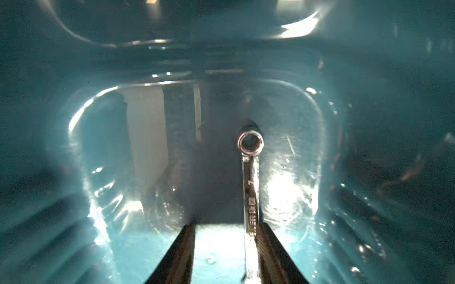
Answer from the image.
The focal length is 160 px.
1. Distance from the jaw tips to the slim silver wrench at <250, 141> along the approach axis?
Along the tool axis, the slim silver wrench at <250, 141> sits beyond the tool tip by 0.009 metres.
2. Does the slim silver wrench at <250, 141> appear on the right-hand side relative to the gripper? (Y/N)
Y.
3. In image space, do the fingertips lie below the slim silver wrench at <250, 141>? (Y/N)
Y.
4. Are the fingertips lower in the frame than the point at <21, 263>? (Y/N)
N.
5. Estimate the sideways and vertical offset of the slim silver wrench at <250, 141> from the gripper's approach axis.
To line the gripper up with the slim silver wrench at <250, 141> in its own frame, it should move 0.012 metres to the right and 0.052 metres up.
